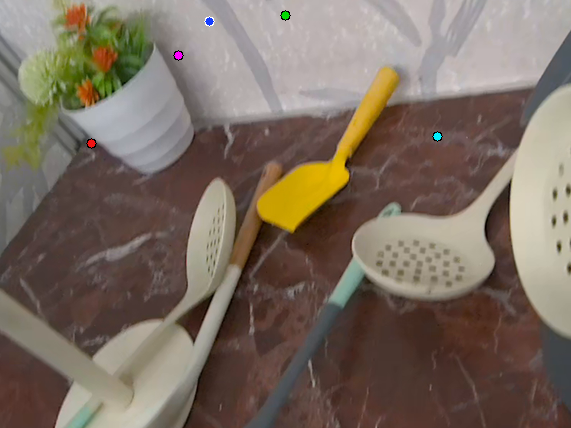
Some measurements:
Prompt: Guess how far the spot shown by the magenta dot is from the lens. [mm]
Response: 669 mm

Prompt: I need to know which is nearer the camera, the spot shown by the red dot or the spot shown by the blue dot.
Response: The spot shown by the blue dot

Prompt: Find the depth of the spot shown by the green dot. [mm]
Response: 563 mm

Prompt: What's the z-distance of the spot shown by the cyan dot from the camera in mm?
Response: 486 mm

